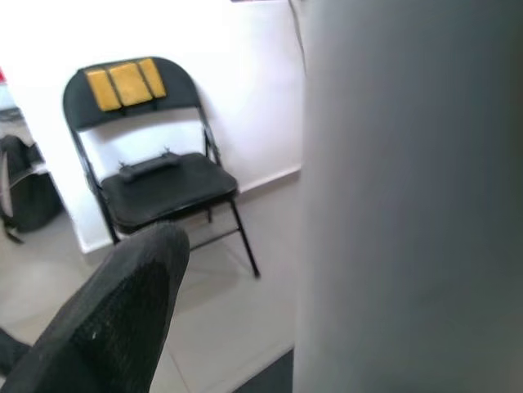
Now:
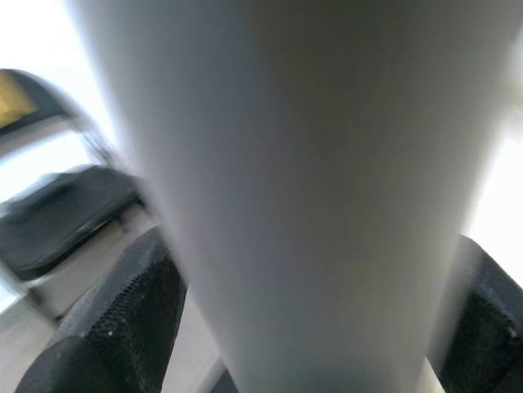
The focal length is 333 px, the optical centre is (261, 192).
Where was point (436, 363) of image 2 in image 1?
out of view
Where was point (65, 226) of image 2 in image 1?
[158, 198]
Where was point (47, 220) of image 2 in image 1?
[146, 189]
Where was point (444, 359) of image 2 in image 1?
out of view
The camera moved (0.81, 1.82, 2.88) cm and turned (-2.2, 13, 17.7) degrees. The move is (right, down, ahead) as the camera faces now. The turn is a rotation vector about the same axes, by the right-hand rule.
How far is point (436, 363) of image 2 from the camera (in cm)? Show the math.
Match in image 1: out of view, so can't triangulate
Estimated depth ≈ 7.1 cm
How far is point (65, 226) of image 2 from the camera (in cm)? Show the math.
Match in image 1: (158, 198)
Lens distortion: small
Without the rotation = (158, 198) rotated by (2.2, -13, -17.7) degrees = (75, 232)
Shift in x = 75 - 65 = 10 px
Pixels from centre = 75 - 261 = -186 px
Depth = (focal length · move right - pixels from centre · move ahead) / shift = (333 · 0.81 - (-186) · 2.88) / 10 = (269.73 - (-535.68)) / 10 = 805.41 / 10 = 80.5 cm
